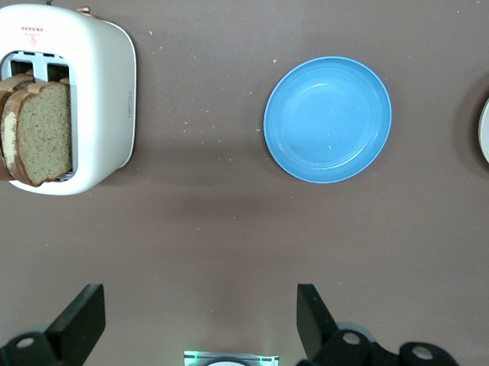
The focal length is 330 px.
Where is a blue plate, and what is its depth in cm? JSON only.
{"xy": [327, 120], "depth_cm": 52.2}
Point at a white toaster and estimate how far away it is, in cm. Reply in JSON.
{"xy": [102, 88], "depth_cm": 38.5}
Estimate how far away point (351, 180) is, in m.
0.553
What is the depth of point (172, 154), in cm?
55.0
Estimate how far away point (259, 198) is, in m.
0.567
